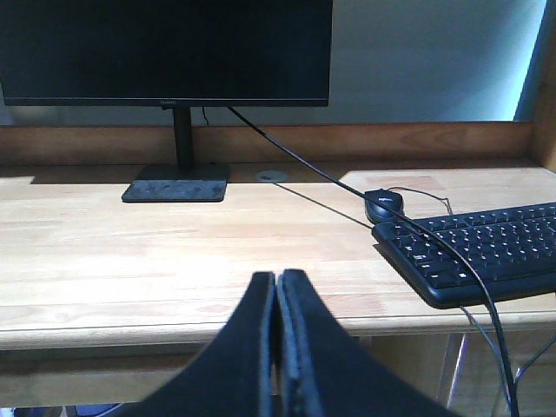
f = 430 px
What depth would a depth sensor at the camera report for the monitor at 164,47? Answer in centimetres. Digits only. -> 69.0
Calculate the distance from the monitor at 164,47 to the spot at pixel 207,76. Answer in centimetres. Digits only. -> 7.8
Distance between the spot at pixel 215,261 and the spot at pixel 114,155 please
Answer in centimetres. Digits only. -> 46.0
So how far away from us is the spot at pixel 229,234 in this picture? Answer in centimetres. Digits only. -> 63.5
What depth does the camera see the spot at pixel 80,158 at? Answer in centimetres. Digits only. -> 90.4
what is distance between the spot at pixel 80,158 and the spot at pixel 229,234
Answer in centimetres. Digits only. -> 45.6
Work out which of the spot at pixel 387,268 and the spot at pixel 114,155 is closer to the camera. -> spot at pixel 387,268
